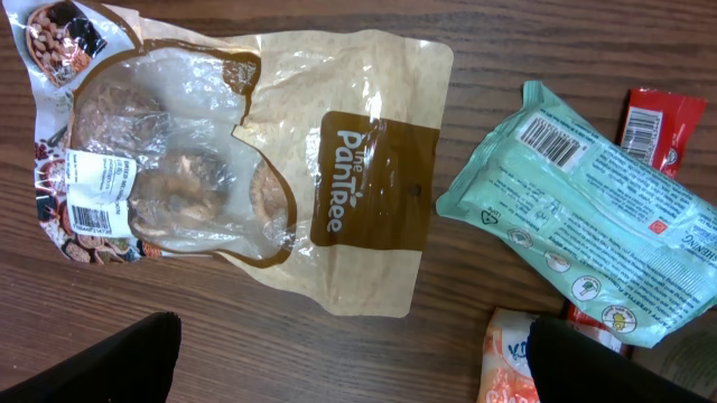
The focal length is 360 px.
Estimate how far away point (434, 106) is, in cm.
19.5
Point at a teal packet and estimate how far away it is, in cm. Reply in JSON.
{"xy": [603, 223], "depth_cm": 16.6}
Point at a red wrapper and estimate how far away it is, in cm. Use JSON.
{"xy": [663, 112], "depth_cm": 17.8}
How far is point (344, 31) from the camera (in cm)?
19.6
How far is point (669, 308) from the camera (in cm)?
15.5
